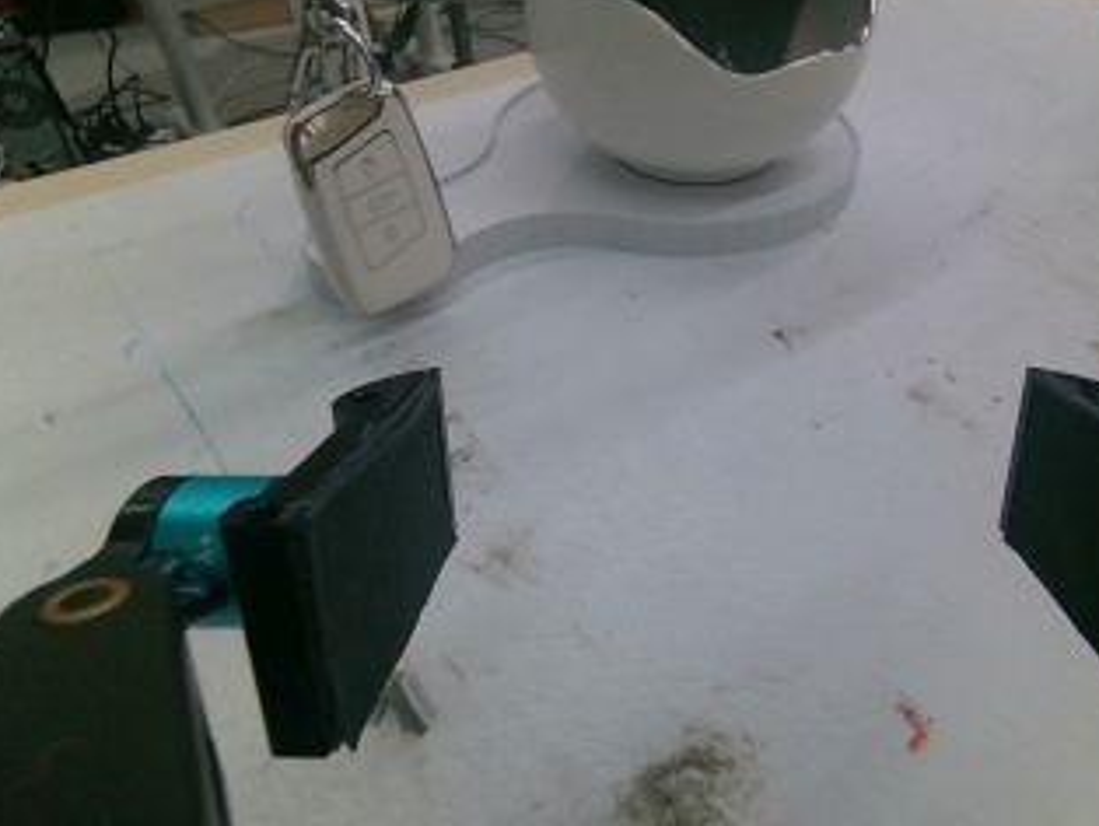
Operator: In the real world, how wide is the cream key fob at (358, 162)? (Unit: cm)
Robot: 3.9 cm.
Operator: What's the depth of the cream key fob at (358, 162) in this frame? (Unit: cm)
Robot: 22.7 cm.
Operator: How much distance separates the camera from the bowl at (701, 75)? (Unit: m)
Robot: 0.252 m.
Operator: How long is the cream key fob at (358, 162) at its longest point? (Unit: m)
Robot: 0.065 m.
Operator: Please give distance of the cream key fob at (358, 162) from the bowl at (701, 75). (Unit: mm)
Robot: 114 mm.
